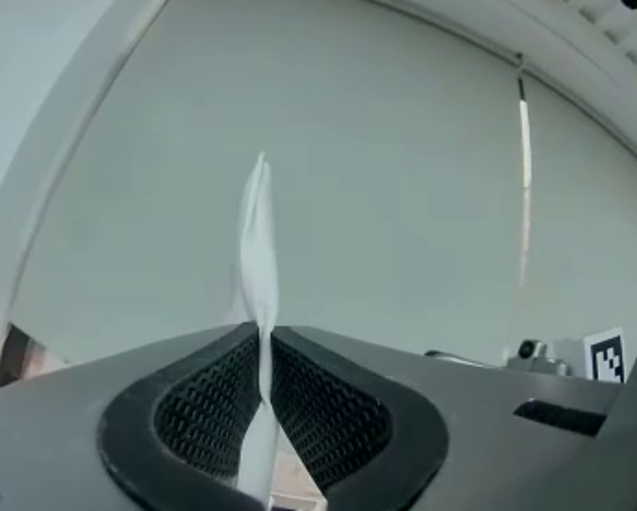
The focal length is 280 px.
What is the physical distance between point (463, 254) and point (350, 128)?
0.57 m

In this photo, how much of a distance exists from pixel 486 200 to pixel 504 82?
2.064ft

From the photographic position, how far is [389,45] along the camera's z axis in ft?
3.07

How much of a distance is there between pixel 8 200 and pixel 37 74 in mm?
417

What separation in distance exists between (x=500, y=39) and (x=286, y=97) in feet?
3.73

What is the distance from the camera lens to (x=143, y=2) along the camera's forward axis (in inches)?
25.52

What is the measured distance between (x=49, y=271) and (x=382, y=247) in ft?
3.51

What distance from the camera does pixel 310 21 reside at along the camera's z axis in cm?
86.7

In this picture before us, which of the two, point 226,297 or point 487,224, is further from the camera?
point 487,224

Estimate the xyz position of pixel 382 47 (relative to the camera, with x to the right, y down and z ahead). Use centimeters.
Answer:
(29.2, -80.3, 92.7)

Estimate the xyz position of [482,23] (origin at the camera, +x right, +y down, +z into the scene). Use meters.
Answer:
(0.830, -1.005, 0.968)

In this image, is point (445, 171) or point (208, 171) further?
point (445, 171)

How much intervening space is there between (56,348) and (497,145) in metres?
1.75

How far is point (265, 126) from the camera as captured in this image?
81.7 cm

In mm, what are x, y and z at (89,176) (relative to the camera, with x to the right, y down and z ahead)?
(-731, -225, 687)

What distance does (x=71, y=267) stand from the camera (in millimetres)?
675

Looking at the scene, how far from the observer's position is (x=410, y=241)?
0.91 meters

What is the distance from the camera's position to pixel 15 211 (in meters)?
0.54

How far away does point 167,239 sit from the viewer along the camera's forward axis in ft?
2.45

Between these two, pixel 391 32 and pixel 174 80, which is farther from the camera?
pixel 391 32

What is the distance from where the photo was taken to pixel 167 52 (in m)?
0.74
